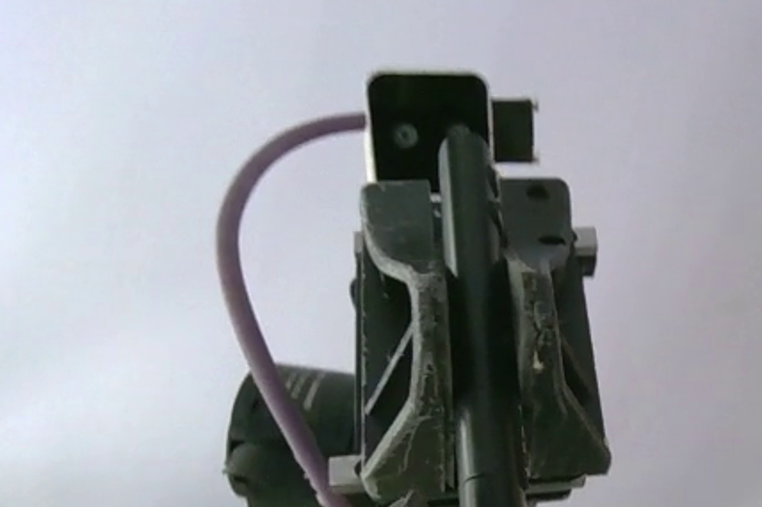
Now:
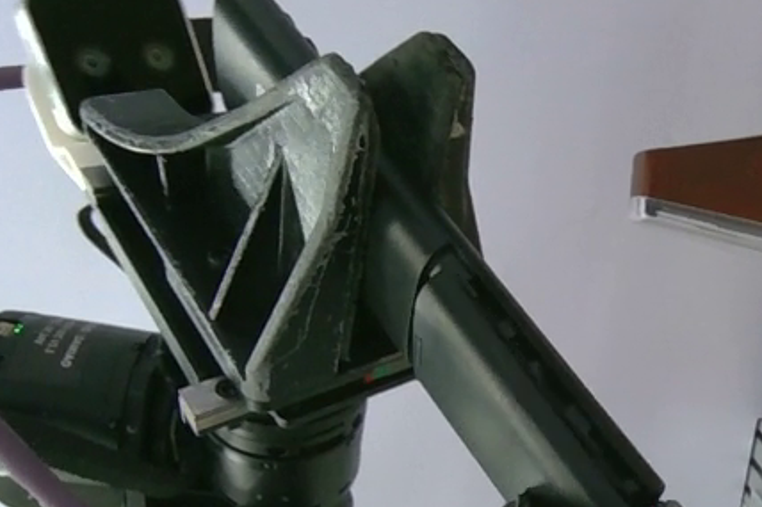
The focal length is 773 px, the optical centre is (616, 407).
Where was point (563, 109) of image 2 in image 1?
[747, 209]
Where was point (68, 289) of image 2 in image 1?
[255, 242]
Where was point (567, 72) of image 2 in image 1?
[761, 179]
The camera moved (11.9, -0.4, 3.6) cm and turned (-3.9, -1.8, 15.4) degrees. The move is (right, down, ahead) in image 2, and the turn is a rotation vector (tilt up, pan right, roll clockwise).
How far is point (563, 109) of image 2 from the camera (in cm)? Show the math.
In image 1: (747, 209)
Lens distortion: small
Corrected for the turn = (747, 209) rotated by (3.9, 1.8, -15.4) degrees = (709, 119)
Shift in x = 709 - 563 = 146 px
Pixels from centre = 709 - 616 = 93 px
Depth = (focal length * move right - pixels from centre * move ahead) / shift = (773 * 11.9 - 93 * 3.6) / 146 = (9198.7 - 334.8) / 146 = 8863.9 / 146 = 60.7 cm
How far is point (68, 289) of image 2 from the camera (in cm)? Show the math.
In image 1: (255, 242)
Lens distortion: too large to triangulate
Depth ≈ 59.0 cm
